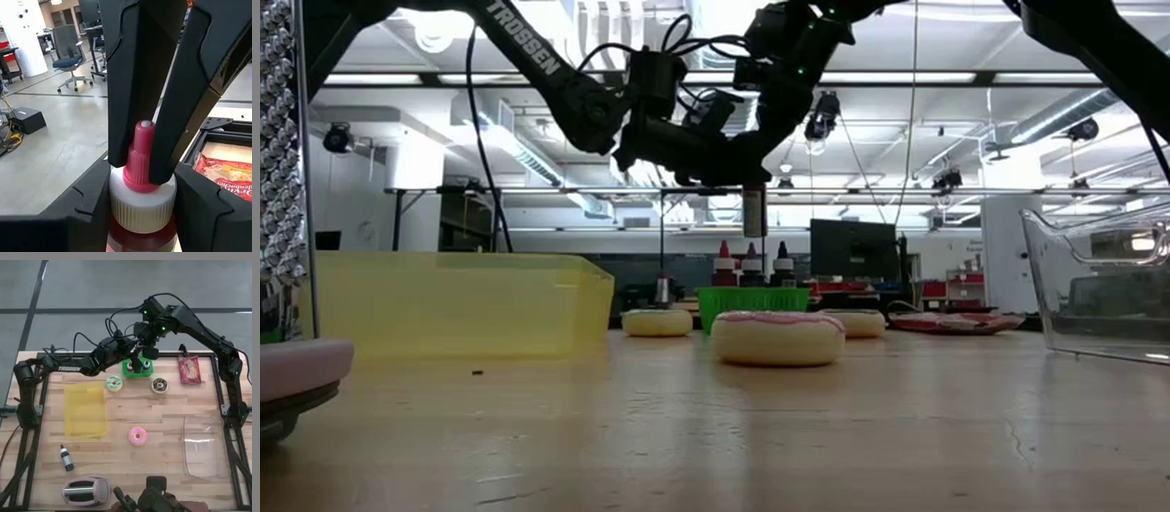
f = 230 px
The white cap at pixel (x=143, y=202) has a depth from the camera of seventy-eight millimetres.
The segment joining the red nozzle at pixel (x=138, y=157) and the white cap at pixel (x=143, y=202) has a length of sixteen millimetres.
Measured from the camera, the red nozzle at pixel (x=138, y=157) is seventy-five millimetres away.
Between the surface at (x=16, y=133) and the surface at (x=219, y=56), the greater distance from the camera belongs to the surface at (x=16, y=133).
